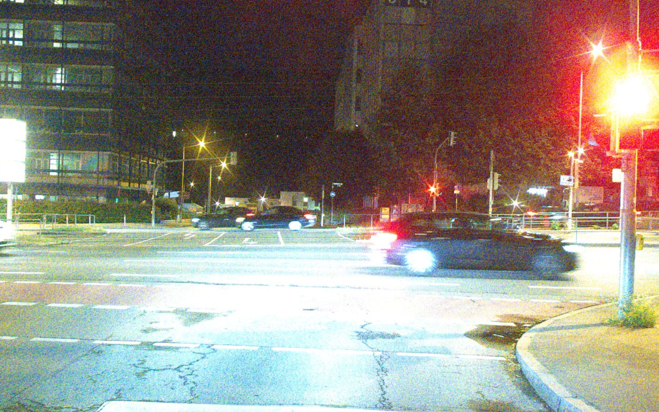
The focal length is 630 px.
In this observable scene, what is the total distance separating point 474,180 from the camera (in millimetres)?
58740

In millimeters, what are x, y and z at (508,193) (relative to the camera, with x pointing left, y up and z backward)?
(-16454, 1091, -58072)

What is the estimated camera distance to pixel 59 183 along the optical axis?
58.2 m

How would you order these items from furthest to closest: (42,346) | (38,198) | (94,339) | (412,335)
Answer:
1. (38,198)
2. (412,335)
3. (94,339)
4. (42,346)

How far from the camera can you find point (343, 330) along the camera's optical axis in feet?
26.5

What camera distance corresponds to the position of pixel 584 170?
172ft

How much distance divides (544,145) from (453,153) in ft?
42.5

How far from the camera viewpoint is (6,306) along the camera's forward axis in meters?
9.14

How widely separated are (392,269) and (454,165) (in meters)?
44.4

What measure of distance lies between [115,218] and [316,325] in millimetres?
49897

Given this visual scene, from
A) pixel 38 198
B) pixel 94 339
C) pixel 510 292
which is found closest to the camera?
pixel 94 339

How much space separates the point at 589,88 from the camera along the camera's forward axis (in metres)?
50.0

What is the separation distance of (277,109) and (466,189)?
38.6 m

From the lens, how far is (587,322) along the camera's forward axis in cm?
894

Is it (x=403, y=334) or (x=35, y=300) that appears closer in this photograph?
(x=403, y=334)

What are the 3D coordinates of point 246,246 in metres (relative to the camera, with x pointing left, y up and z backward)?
(3.09, -1.44, -23.39)

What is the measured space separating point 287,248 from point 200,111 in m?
8.64

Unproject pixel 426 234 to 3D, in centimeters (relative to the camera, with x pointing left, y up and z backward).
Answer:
(-225, -64, -1467)

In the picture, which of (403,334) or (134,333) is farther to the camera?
(403,334)

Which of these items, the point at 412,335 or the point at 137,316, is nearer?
the point at 412,335

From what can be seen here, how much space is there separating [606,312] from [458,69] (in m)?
50.4

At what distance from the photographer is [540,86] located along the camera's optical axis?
168 feet

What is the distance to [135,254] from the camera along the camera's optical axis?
773 inches
